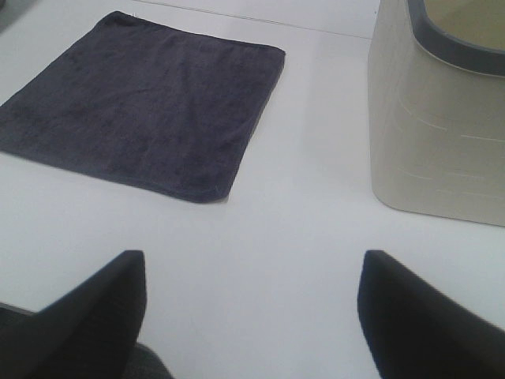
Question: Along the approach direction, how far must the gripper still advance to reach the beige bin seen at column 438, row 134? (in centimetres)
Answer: 22.8 centimetres

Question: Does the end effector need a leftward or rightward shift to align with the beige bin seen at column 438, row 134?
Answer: right

